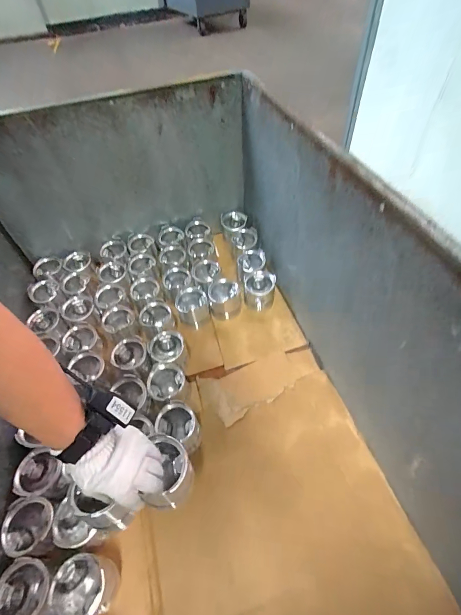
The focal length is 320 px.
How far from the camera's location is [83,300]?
33.88 inches

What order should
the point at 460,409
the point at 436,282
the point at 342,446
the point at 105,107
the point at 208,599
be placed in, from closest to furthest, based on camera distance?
the point at 436,282 → the point at 460,409 → the point at 208,599 → the point at 342,446 → the point at 105,107

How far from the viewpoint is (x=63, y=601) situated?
0.51 metres

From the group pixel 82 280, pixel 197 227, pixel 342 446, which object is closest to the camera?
pixel 342 446

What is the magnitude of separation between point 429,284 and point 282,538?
480 mm

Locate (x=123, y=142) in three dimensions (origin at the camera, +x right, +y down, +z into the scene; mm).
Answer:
(-288, -445, 838)

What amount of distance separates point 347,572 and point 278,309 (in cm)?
56.5

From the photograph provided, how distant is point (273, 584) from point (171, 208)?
93.8cm

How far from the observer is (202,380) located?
789mm

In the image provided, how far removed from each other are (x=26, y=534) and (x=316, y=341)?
701 millimetres

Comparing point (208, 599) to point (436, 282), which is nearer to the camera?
point (436, 282)

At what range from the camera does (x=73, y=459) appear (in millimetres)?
390

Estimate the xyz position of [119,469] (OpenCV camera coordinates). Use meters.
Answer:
(-0.145, 0.211, 0.418)

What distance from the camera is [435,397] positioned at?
0.52 m

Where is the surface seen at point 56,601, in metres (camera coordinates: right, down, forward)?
(-0.273, 0.461, 0.506)

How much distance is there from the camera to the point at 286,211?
32.45 inches

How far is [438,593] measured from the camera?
495 mm

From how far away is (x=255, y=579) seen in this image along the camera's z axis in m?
0.55

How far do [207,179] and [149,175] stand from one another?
0.571 ft

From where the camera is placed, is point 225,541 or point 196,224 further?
point 196,224

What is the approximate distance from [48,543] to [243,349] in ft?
1.76

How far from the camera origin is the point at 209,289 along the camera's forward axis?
848mm

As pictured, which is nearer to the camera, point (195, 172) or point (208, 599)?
point (208, 599)
